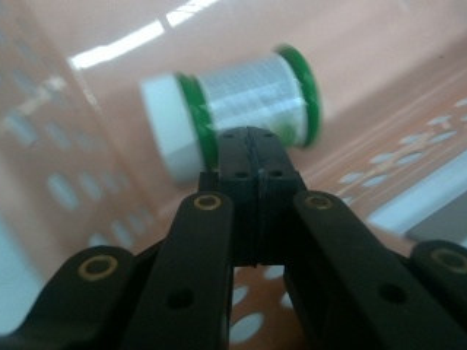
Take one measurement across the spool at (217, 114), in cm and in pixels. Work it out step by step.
Physical size ≈ 6.4 cm
Edge pixels: (155, 135), (314, 84)
Size in the image = √((314 - 155)² + (135 - 84)²) = 167 px
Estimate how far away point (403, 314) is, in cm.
4.7
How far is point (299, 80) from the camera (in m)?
0.123
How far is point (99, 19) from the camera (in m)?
0.131
